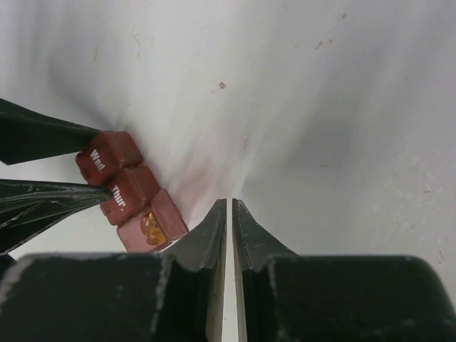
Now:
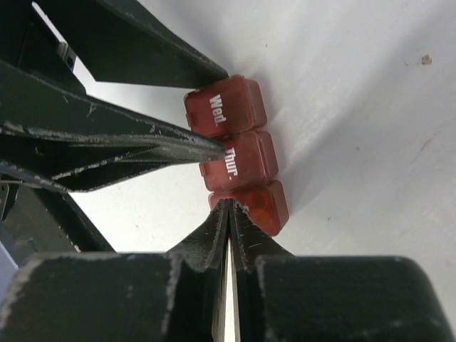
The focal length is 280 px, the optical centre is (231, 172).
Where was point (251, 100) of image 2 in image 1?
[118, 147]
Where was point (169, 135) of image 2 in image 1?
[47, 190]
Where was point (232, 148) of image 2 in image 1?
[115, 186]
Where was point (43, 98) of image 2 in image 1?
out of view
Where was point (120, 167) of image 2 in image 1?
[29, 227]
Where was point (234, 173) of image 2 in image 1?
[123, 204]
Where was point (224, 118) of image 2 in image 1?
[104, 165]
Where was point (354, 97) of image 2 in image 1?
[191, 124]
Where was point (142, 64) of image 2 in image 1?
[34, 142]
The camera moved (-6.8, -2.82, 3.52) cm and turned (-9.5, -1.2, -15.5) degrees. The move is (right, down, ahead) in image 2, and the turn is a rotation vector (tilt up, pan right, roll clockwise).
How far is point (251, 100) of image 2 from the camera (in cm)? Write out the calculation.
Match in image 1: (118, 147)
Lens distortion: small
Corrected for the turn = (118, 147) rotated by (9.5, 1.2, 15.5) degrees = (138, 70)
Disparity in x = 138 - 251 = -113 px
Pixels from centre = 138 - 231 = -93 px
Depth = (focal length * move right - pixels from centre * move ahead) / disparity = (280 * (-6.8) - (-93) * 3.52) / (-113) = (-1904 - (-327.36)) / (-113) = -1576.64 / (-113) = 14.0 cm
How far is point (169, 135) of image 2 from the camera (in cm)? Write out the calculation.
Match in image 1: (47, 190)
Lens distortion: small
Corrected for the turn = (47, 190) rotated by (9.5, 1.2, 15.5) degrees = (60, 95)
Disparity in x = 60 - 169 = -109 px
Pixels from centre = 60 - 231 = -171 px
Depth = (focal length * move right - pixels from centre * move ahead) / disparity = (280 * (-6.8) - (-171) * 3.52) / (-109) = (-1904 - (-601.92)) / (-109) = -1302.08 / (-109) = 11.9 cm
